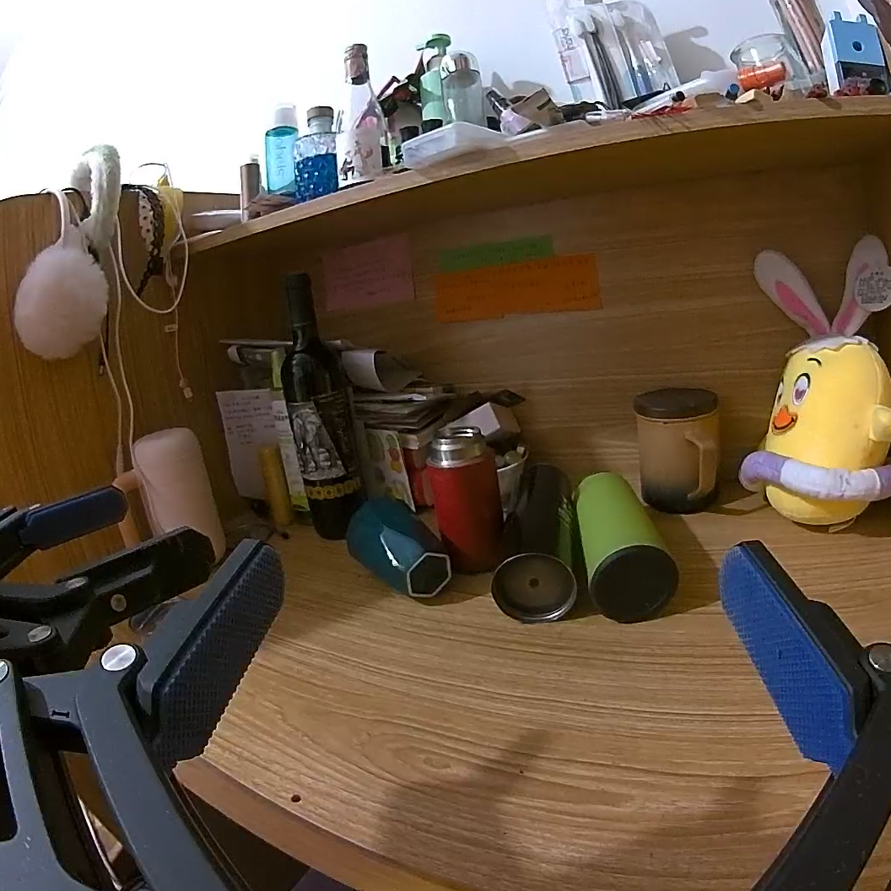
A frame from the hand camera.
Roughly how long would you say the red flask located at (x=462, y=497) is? Approximately 13.5 cm.
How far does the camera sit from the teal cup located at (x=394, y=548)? Approximately 42.8 cm.
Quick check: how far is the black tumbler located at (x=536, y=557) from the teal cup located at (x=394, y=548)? Approximately 13.0 cm.
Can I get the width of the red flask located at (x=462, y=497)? Approximately 6.1 cm.
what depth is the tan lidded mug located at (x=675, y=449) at Approximately 49.7 cm.
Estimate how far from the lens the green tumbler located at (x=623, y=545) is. Approximately 35.3 cm.
